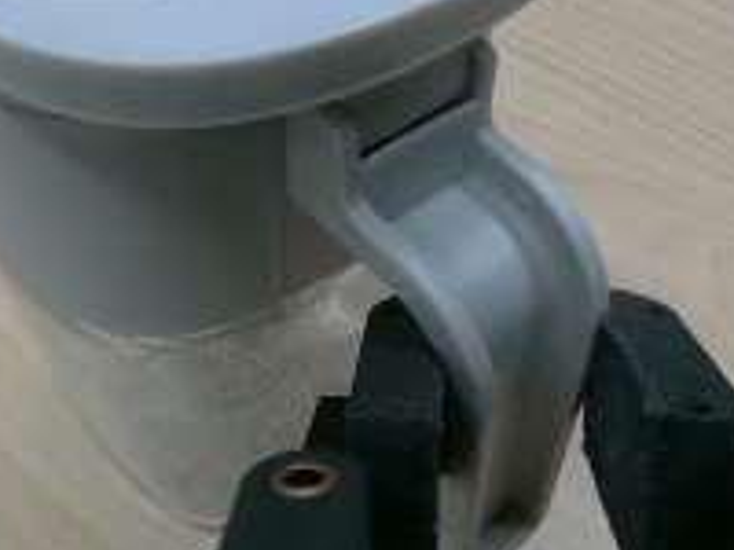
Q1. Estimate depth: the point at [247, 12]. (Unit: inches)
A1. Looks like 2.5 inches.

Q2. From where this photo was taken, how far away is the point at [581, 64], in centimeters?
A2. 25.3 centimeters from the camera.

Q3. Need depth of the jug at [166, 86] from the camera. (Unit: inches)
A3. It's roughly 2.4 inches from the lens.

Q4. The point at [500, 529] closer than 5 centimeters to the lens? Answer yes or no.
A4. no

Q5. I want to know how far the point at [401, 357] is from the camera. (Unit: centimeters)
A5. It's 8.5 centimeters away.

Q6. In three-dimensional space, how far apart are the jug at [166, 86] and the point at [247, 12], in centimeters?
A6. About 0.9 centimeters.

